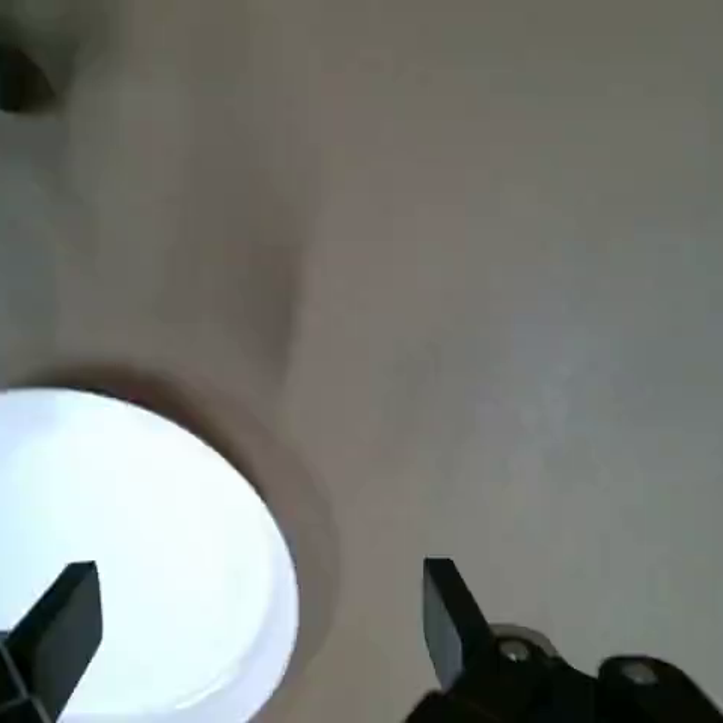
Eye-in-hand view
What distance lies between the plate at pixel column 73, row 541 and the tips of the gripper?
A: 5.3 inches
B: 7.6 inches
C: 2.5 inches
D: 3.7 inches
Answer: A
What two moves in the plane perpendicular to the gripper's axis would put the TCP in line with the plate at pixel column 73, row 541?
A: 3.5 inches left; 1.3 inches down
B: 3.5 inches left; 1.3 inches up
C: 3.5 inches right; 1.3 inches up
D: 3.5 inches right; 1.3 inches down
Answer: A
